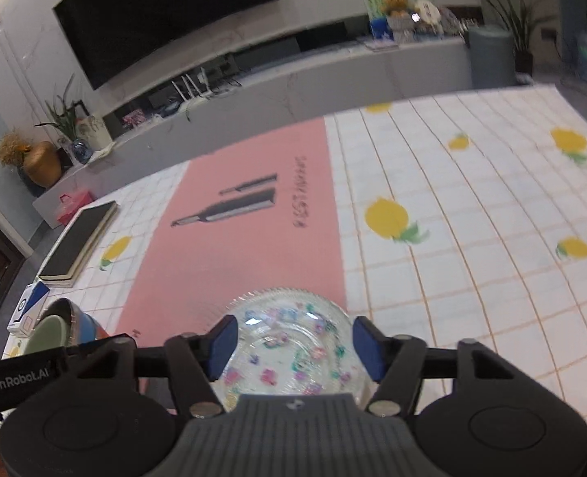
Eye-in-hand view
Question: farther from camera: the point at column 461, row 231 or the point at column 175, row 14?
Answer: point at column 175, row 14

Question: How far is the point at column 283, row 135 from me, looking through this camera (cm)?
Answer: 54.1

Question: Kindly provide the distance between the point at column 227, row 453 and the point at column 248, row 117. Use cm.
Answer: 157.8

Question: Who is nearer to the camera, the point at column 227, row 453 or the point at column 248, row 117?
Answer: point at column 227, row 453

